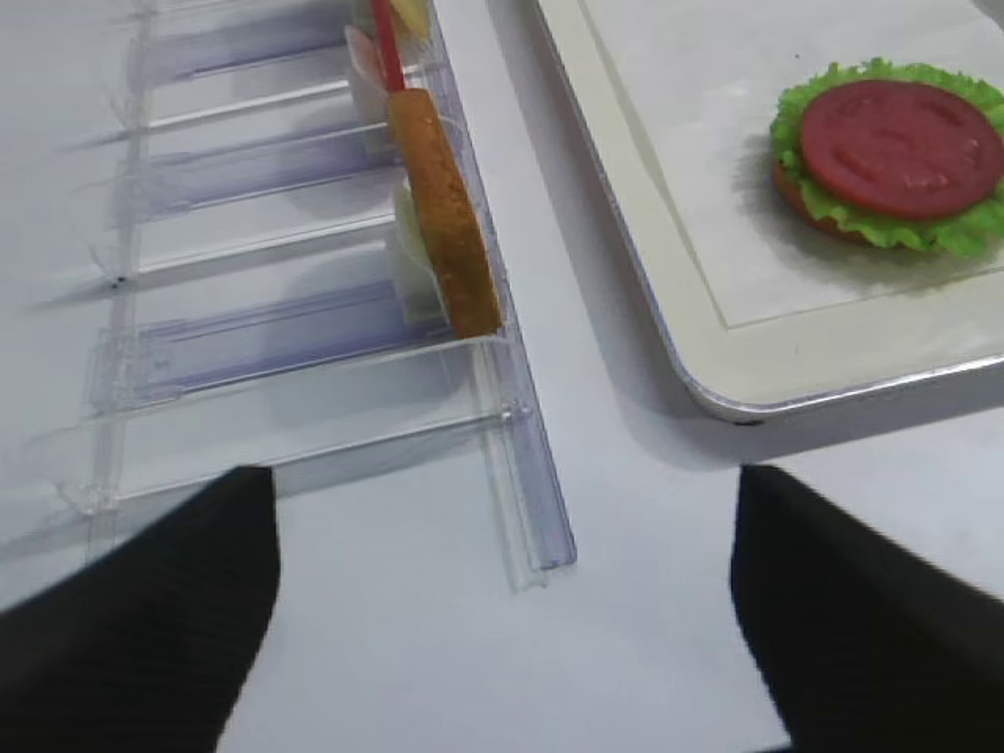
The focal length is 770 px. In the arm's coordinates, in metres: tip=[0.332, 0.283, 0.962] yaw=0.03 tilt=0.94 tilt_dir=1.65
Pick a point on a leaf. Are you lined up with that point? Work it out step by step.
Leaf: pixel (789, 123)
Where the gripper would land if lowered straight down: (535, 683)
Gap right in the image ≈ 0.124 m
Gap up in the image ≈ 0.233 m
Image right, in the arm's axes = (cos(yaw), sin(yaw)) = (cos(0.03), sin(0.03)) = (1.000, 0.030)
Image up, in the arm's axes = (-sin(yaw), cos(yaw)) = (-0.030, 1.000)
Move = gap right × image right + gap up × image up = 0.124 × (1.000, 0.030) + 0.233 × (-0.030, 1.000) = (0.117, 0.237) m
Target = tip + move = (0.332, 0.283) + (0.117, 0.237) = (0.449, 0.520) m
Distance to move = √(0.117² + 0.237²) = 0.264 m
Lined up (within 0.02 m)? 0.264 ≥ 0.02, so no
